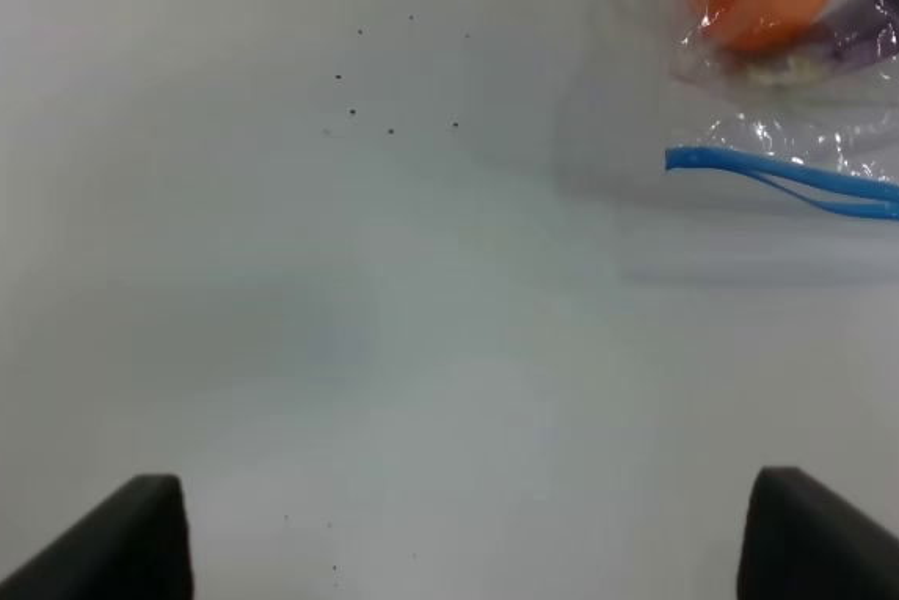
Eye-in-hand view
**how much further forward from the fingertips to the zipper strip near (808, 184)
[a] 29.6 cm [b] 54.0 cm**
a

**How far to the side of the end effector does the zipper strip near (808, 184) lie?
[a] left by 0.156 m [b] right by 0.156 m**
b

